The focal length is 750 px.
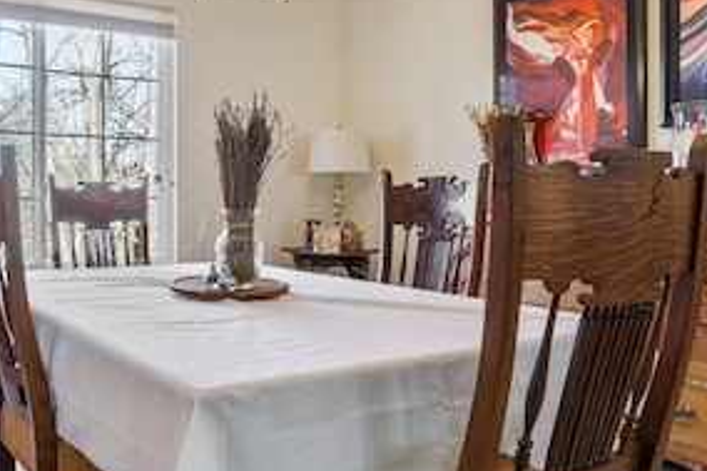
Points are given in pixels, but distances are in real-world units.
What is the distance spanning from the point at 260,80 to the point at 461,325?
10.7 ft

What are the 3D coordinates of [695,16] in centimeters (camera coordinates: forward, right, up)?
(325, 135, 89)

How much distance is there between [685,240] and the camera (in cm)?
119

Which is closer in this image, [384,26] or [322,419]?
[322,419]

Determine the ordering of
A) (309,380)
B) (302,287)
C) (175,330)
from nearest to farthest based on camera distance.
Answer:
(309,380) < (175,330) < (302,287)

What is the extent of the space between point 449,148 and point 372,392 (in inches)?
125

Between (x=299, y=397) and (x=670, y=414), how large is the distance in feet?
1.96

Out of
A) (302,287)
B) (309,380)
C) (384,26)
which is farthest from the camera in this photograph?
(384,26)

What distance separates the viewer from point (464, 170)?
420 centimetres

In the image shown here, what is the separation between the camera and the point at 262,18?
179 inches

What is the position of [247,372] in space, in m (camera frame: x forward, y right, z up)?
(1.14, -0.17, -0.21)

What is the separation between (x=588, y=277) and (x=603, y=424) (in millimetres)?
259

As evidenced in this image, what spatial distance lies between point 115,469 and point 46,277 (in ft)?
3.43

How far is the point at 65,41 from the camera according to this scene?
12.8 ft

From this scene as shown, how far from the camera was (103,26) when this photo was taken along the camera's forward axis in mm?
3960

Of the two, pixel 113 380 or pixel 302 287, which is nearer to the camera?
pixel 113 380

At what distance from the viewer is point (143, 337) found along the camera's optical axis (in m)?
1.39

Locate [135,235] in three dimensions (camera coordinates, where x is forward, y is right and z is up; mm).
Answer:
(3044, -921, -1)

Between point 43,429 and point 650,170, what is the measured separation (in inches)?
48.6

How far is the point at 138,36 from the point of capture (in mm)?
4121

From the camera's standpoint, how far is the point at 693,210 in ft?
3.95

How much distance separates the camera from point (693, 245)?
3.97 ft

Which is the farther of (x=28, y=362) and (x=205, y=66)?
(x=205, y=66)
